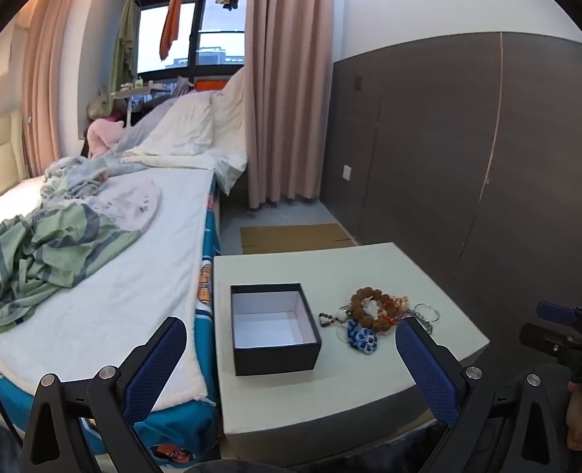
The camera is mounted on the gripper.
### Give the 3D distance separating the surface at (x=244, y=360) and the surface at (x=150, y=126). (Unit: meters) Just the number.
1.805

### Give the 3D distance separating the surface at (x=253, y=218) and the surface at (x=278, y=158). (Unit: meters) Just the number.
0.462

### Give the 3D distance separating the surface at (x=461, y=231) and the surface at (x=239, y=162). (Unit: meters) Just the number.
1.235

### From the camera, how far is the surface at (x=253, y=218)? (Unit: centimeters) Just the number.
174.0

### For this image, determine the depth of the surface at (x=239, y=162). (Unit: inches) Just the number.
57.3

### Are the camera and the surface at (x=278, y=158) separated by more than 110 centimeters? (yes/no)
yes

